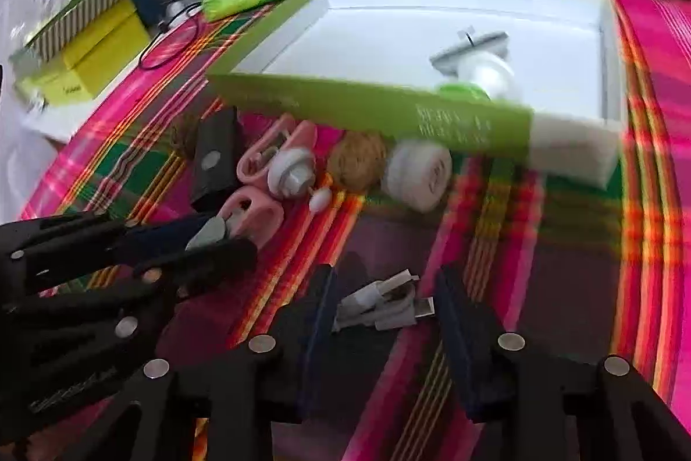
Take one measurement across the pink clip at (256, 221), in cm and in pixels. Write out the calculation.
True size ≈ 2.7 cm
Opposite edges: (226, 200), (275, 234)
Apparent size = √((275 − 226)² + (234 − 200)²) = 60 px
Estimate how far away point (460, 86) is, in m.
0.152
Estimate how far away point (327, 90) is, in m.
0.171
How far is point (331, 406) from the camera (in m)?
0.109
